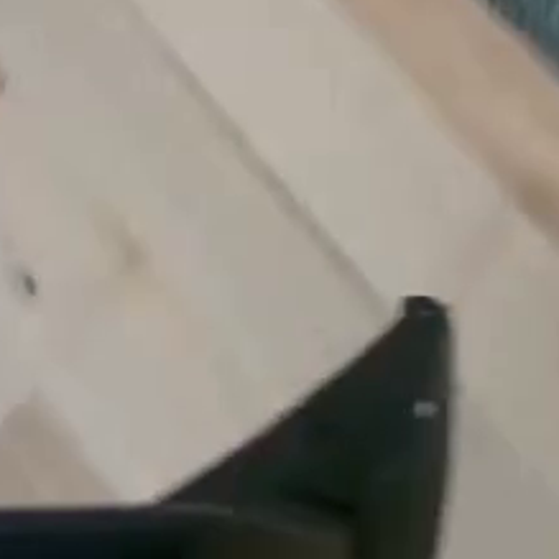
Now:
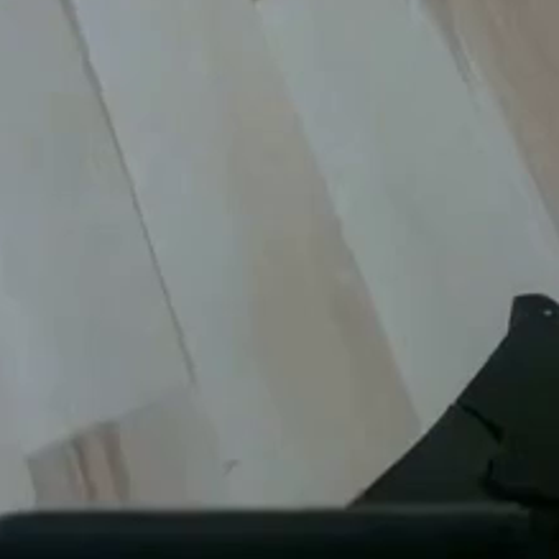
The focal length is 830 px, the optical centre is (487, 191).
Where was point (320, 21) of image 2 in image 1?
out of view
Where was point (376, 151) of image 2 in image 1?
out of view
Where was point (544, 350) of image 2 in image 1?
on the gripper
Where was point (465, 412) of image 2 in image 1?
on the gripper
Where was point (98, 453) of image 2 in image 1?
out of view
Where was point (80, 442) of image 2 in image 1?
out of view
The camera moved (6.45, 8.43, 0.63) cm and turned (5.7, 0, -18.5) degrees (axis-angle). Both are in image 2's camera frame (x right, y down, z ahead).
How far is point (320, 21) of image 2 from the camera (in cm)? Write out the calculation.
Same point in image 1: out of view, so can't triangulate
Depth ≈ 19.6 cm
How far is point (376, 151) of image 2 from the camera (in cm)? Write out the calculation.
Same point in image 1: out of view, so can't triangulate
Depth ≈ 18.7 cm
